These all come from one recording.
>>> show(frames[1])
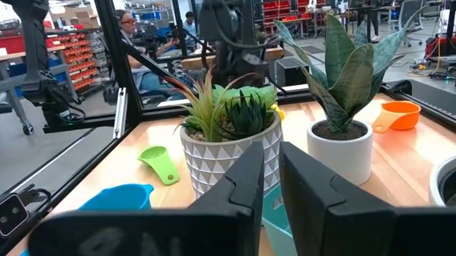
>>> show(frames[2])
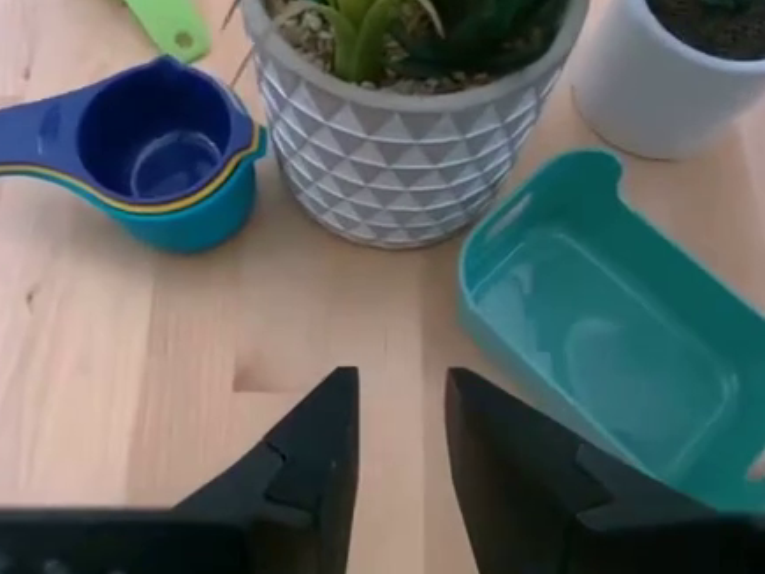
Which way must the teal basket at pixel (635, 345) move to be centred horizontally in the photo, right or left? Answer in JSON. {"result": "left"}
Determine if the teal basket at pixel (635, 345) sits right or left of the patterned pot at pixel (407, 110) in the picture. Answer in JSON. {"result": "right"}
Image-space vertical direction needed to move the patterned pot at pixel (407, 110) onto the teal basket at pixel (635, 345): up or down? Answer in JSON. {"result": "down"}
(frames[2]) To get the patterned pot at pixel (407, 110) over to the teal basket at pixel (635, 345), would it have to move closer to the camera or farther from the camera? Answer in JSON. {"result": "farther"}
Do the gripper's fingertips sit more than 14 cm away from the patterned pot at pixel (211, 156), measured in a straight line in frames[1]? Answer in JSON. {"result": true}
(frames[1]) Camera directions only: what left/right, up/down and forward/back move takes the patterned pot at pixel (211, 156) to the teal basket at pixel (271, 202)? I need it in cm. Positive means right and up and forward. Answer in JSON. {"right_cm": 6.5, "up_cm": -4.9, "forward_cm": -0.4}
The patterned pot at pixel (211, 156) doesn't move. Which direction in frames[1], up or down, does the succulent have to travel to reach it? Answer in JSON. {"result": "down"}
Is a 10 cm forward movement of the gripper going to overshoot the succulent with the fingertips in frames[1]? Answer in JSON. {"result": false}
